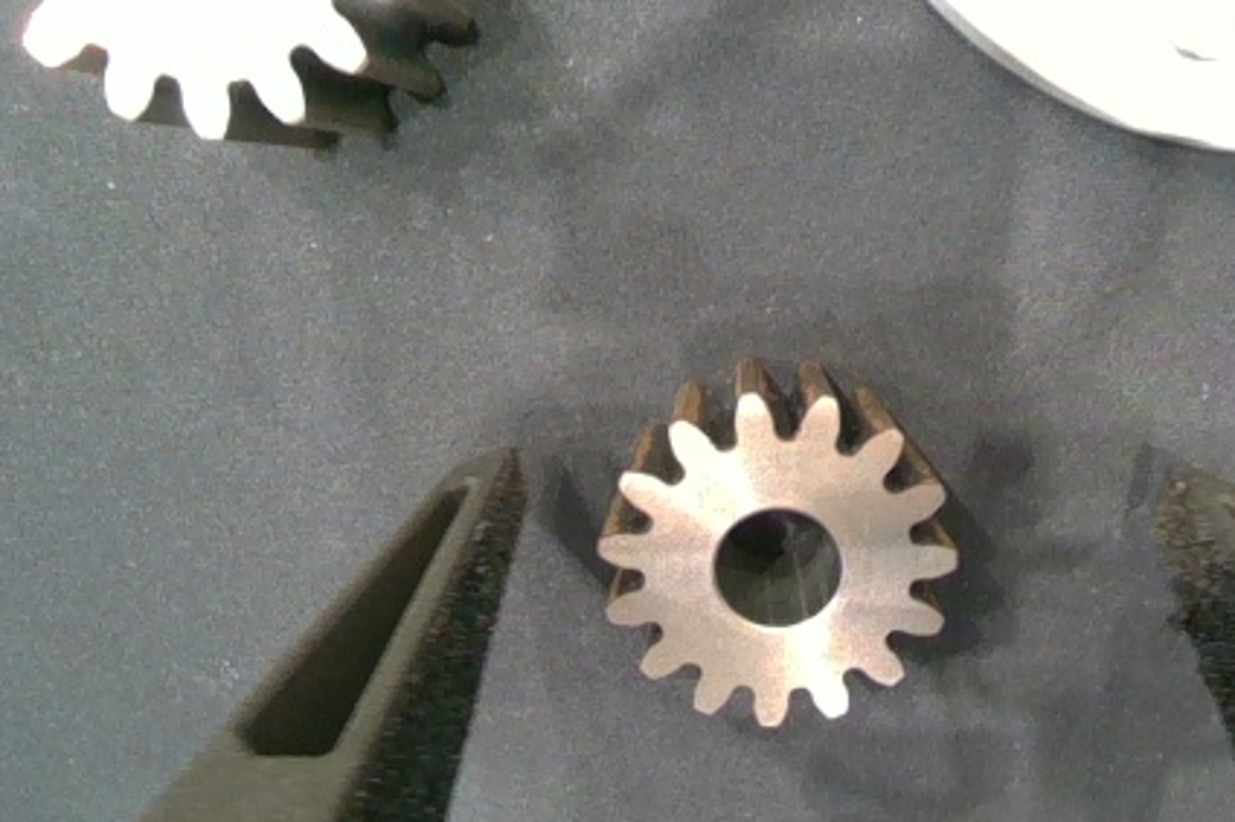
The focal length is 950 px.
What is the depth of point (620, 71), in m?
0.115
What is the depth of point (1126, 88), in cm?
11.0
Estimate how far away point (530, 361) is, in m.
0.126
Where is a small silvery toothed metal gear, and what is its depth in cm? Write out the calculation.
Position in the image: (777, 544)
Endpoints: (701, 711), (861, 391)
Apparent size = √((861 - 701)² + (711 - 391)²) = 358 px
Physical size ≈ 4.6 cm
Distance = focal length × physical size / apparent size = 950 × 4.6 / 358 = 12.2 cm
